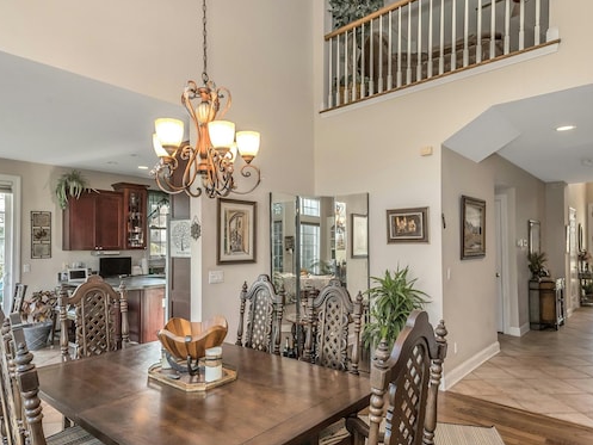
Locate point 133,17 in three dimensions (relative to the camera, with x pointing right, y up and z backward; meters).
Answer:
(-1.30, 1.64, -3.14)

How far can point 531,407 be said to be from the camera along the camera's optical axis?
10.6 ft

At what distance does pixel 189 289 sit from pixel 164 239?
4020 mm

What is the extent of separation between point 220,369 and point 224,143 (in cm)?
126

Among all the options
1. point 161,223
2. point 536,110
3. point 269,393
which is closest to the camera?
point 269,393

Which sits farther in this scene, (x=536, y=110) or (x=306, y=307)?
(x=536, y=110)

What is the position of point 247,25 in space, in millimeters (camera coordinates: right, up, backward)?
(-505, 2052, -4057)

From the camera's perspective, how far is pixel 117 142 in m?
4.77

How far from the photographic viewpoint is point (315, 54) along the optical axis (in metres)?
4.96

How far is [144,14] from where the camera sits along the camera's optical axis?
321 cm

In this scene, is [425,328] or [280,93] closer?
[425,328]

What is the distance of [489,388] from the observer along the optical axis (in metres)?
3.68

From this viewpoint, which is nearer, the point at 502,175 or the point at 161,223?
the point at 502,175

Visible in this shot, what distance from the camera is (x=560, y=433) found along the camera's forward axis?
109 inches

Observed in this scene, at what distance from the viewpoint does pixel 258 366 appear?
7.07 ft

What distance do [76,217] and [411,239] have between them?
5.23 meters

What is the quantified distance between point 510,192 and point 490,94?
2.94 meters

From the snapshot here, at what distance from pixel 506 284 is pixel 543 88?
3.52m

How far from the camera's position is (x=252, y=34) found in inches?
162

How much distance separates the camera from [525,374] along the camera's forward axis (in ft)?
13.3

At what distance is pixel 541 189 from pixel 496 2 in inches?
156

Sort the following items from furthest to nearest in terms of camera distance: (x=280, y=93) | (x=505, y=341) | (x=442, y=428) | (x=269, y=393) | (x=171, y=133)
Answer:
(x=505, y=341)
(x=280, y=93)
(x=442, y=428)
(x=171, y=133)
(x=269, y=393)

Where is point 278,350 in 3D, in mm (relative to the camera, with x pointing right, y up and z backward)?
(-116, -850, -2510)
